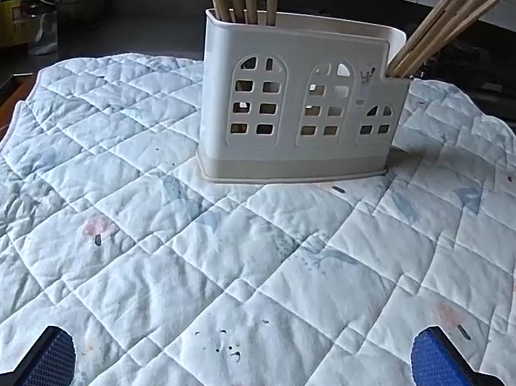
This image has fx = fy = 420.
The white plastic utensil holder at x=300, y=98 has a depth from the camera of 341 millimeters.
